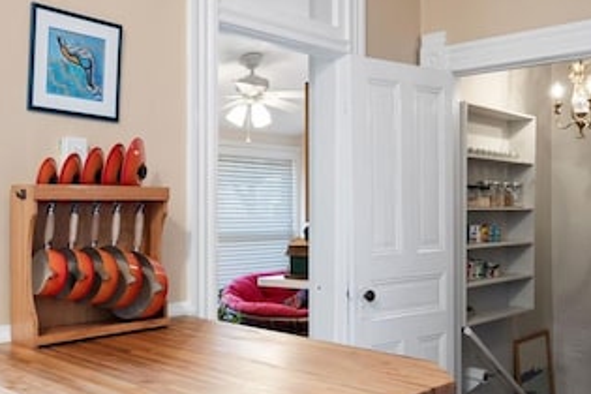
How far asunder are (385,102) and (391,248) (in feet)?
2.23

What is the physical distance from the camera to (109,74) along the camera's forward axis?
2167 millimetres

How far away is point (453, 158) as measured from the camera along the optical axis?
359 cm

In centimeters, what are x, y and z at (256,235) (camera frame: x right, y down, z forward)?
(-46, 44, 773)

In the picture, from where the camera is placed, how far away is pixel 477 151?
4.29m

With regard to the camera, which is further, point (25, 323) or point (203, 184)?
point (203, 184)

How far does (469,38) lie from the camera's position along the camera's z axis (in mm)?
3517

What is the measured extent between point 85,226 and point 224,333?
524mm

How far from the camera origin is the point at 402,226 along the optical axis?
3.25m

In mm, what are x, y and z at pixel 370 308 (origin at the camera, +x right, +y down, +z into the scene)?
(329, 500, 3065)

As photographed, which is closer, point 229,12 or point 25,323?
point 25,323

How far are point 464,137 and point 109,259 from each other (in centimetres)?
250

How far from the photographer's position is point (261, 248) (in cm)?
781

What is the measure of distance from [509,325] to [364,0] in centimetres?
255

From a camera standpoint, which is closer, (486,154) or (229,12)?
(229,12)

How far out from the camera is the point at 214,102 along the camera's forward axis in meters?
2.50

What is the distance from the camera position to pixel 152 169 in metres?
2.29

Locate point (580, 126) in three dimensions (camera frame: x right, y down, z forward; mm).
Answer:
(1758, -434, 4411)

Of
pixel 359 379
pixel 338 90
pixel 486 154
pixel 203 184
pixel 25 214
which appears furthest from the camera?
pixel 486 154

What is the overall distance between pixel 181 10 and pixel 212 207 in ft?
2.34

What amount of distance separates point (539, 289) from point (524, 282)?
274 mm

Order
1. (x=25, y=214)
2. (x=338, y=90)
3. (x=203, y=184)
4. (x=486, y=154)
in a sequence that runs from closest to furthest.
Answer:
(x=25, y=214) → (x=203, y=184) → (x=338, y=90) → (x=486, y=154)

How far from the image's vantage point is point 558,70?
488 cm
